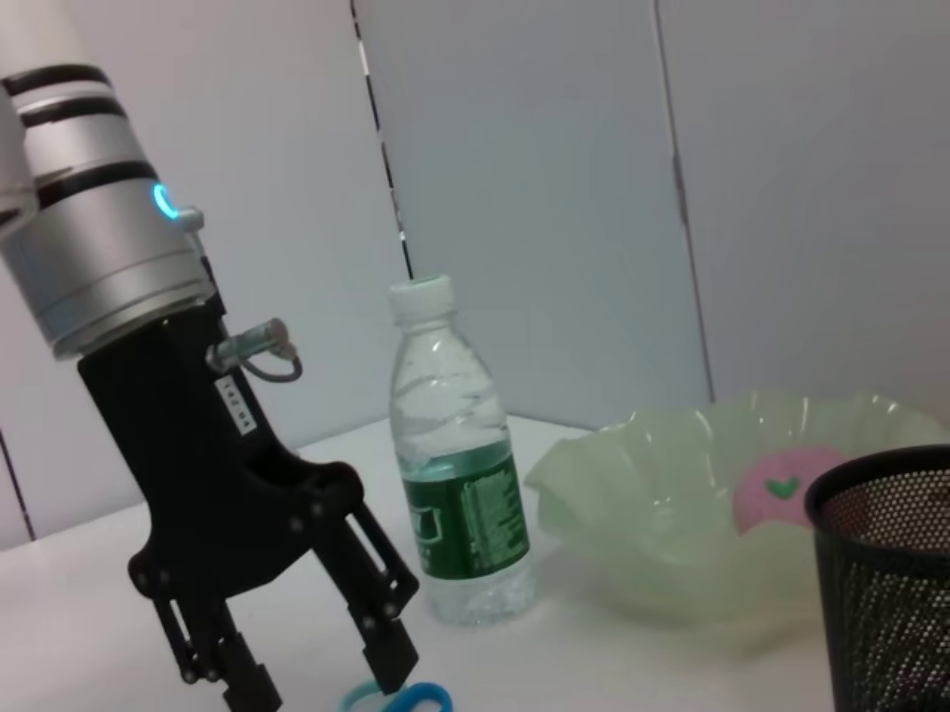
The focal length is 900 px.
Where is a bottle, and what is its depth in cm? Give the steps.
Pixel: (447, 414)
Edge pixels: (418, 281), (490, 622)
Size in pixels = sqrt((490 - 418)^2 + (622 - 281)^2) = 349 px
Physical size: about 17.6 cm
Distance = focal length * physical size / size in pixels = 900 * 17.6 / 349 = 45.4 cm
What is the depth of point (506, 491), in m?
0.45
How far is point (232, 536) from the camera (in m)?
0.31
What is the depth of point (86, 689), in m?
0.48
